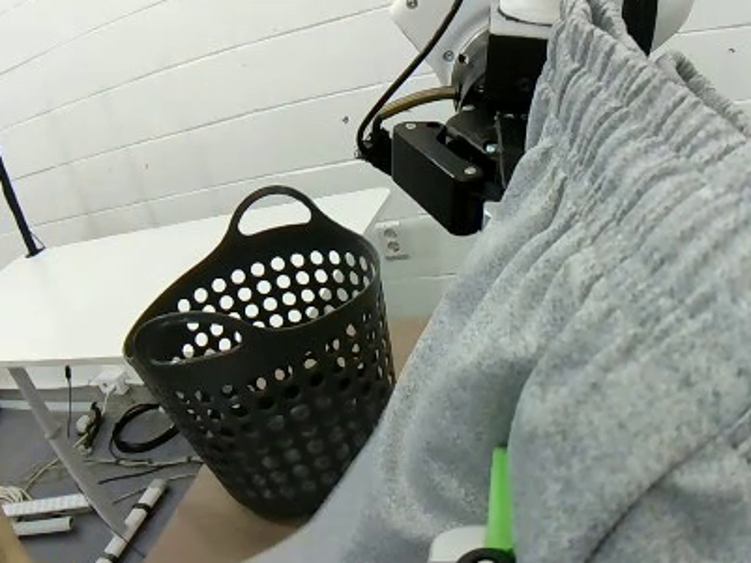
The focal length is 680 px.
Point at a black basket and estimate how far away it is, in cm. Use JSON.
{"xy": [261, 348], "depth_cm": 49.7}
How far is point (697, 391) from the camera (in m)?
0.074
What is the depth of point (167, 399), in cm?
52.7
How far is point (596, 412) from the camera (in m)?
0.085
